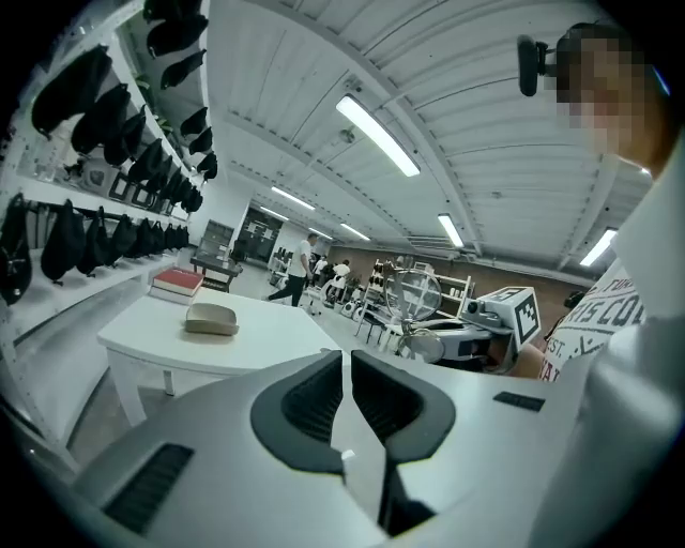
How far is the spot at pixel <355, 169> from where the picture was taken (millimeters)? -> 2600mm.
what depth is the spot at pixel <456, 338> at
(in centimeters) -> 15.5cm.
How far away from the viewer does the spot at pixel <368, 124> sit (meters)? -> 1.231m.
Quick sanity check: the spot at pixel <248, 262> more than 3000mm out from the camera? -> Yes.
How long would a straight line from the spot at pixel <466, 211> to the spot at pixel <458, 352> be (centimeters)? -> 296.5cm.
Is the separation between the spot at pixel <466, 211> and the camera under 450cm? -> Yes.
